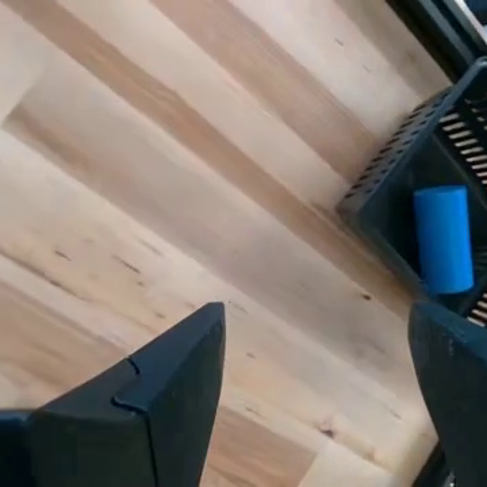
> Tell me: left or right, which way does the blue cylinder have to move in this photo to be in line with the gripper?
left
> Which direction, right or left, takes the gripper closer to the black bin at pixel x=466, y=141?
right
